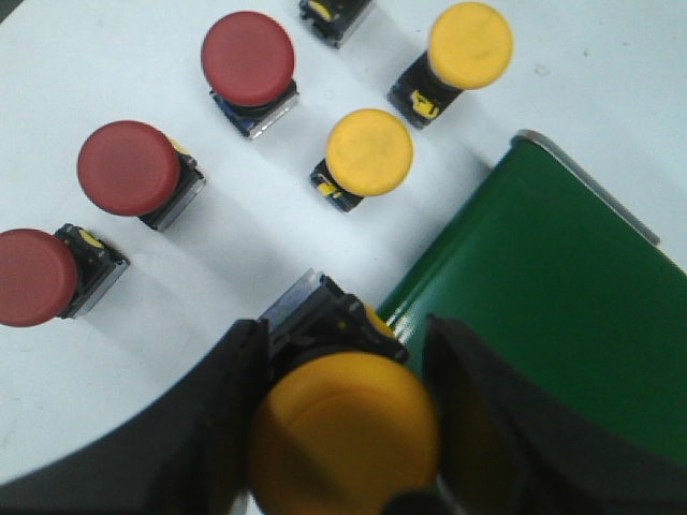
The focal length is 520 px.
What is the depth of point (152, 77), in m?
0.284
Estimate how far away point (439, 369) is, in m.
0.115
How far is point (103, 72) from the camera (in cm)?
28.1
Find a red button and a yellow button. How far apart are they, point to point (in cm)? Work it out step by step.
Red button: pixel (247, 56), depth: about 21.7 cm
Yellow button: pixel (370, 144), depth: about 22.6 cm
Gap in the image plane: about 6.2 cm
Depth gap = 22.6 - 21.7 = 0.9 cm
Distance = sqrt(gap in the image plane^2 + depth gap^2) = sqrt(6.2^2 + 0.9^2) = 6.3 cm
